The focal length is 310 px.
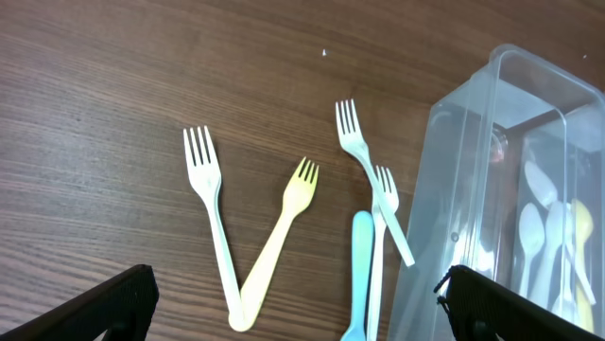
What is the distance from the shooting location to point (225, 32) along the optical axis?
305mm

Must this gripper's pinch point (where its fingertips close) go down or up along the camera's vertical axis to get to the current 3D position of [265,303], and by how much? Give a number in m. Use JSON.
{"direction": "down", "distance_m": 0.078}

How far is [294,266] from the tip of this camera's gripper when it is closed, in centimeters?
18.5

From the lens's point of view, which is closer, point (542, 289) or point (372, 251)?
point (372, 251)

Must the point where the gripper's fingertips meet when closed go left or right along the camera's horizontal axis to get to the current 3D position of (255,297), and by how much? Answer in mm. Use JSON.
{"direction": "left", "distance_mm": 38}

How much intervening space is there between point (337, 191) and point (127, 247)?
0.614 ft

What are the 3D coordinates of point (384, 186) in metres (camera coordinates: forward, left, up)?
(0.304, -0.080, -0.015)

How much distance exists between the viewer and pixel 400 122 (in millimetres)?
338

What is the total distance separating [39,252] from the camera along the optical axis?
22.5 centimetres

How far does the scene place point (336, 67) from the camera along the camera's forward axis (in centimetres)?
33.1

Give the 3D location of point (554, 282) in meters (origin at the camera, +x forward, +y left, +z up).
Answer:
(0.342, -0.283, -0.125)

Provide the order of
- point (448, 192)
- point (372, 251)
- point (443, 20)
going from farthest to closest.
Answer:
point (443, 20) > point (372, 251) > point (448, 192)

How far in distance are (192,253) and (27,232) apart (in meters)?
0.12

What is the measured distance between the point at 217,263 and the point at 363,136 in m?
0.19

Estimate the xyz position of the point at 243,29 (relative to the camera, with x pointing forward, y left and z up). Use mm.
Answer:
(311, 61, 144)

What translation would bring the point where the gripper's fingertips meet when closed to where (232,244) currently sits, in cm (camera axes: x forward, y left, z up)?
(16.8, 6.0, -2.9)

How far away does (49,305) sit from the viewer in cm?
22.0

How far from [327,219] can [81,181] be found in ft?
0.69

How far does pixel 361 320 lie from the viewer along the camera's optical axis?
272mm

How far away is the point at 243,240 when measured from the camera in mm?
266

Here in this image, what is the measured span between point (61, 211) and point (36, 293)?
0.06 metres

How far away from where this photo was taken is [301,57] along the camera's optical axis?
0.32m

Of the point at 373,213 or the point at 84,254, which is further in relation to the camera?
the point at 373,213

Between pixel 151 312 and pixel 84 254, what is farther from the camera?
pixel 84 254

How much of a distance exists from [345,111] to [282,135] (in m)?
0.07

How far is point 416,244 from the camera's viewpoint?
293 millimetres

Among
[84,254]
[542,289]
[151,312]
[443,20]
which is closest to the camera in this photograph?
[151,312]
